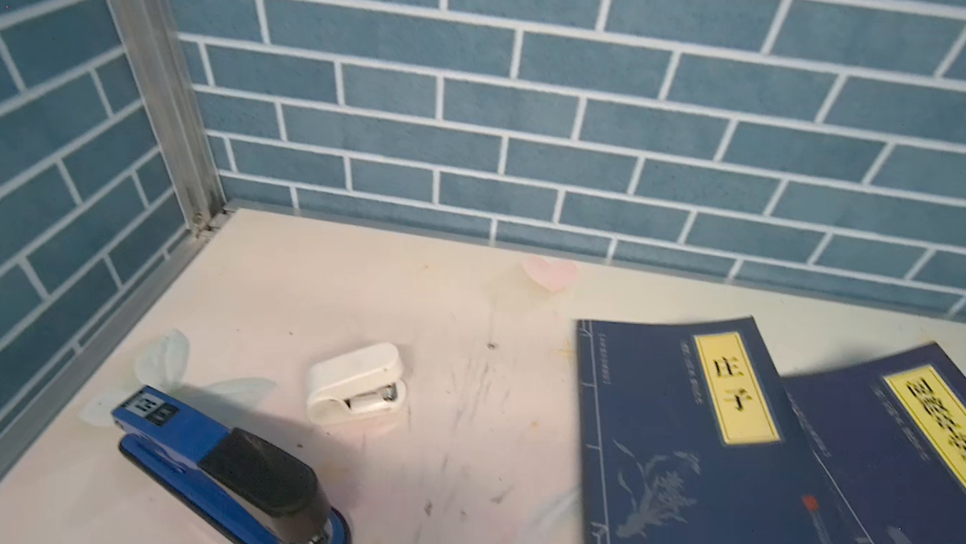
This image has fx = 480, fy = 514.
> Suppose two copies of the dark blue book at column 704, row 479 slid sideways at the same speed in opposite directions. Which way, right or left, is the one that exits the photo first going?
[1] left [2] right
[2]
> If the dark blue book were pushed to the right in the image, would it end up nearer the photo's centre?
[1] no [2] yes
[1]
